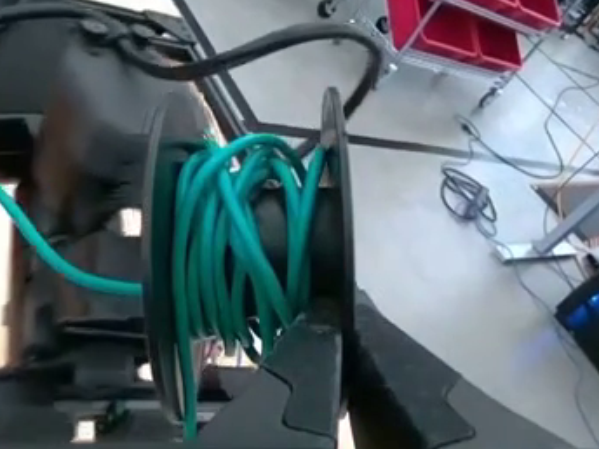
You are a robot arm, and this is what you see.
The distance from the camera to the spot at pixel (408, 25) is 3.0 m.
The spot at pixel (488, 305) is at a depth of 2.2 m.
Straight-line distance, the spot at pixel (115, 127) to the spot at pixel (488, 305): 2.2 m.
